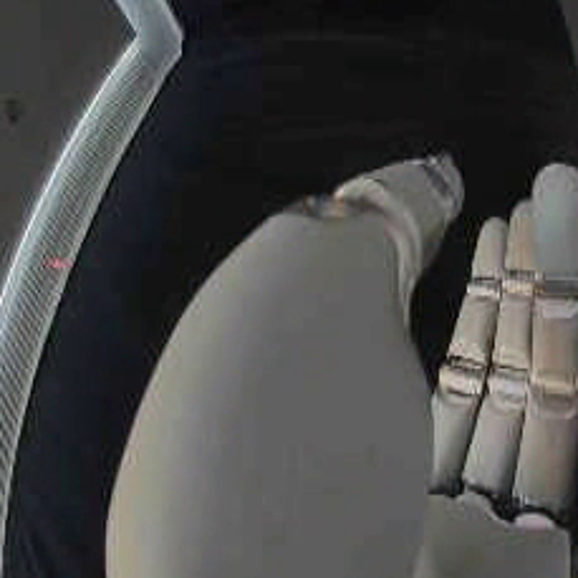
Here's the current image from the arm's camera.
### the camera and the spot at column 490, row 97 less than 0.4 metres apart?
Nope.

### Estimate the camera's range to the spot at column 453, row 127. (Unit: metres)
Roughly 0.774 metres.

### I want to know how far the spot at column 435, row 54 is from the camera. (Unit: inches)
Close to 34.7 inches.

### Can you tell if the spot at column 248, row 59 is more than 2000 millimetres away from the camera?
Nope.

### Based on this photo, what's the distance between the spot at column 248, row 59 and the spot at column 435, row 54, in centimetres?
Around 76.7 centimetres, point to point.

